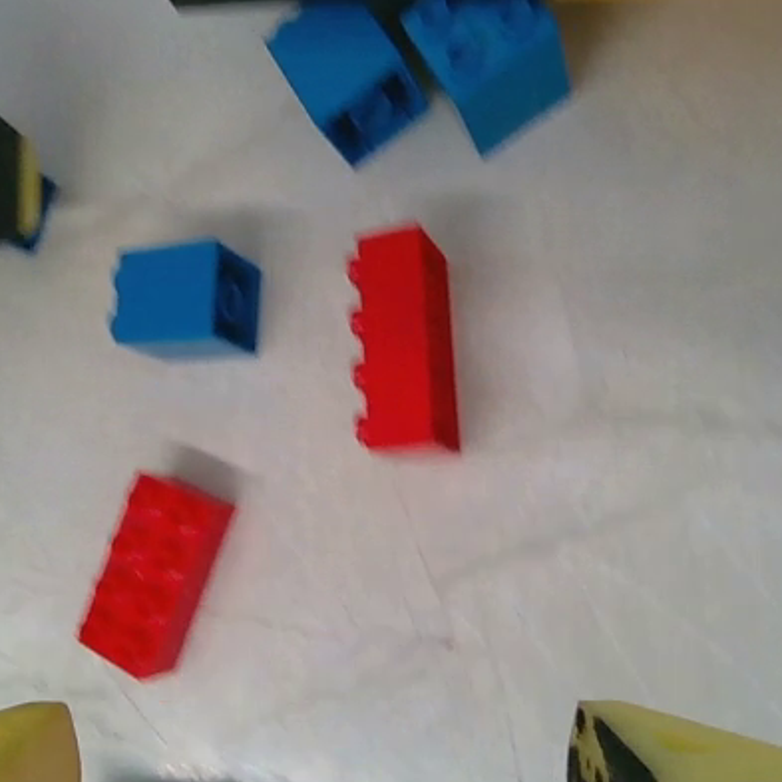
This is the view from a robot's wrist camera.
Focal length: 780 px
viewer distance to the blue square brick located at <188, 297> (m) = 0.249
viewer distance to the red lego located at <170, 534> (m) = 0.258
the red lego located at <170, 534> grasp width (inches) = 1.3
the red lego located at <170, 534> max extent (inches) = 2.5
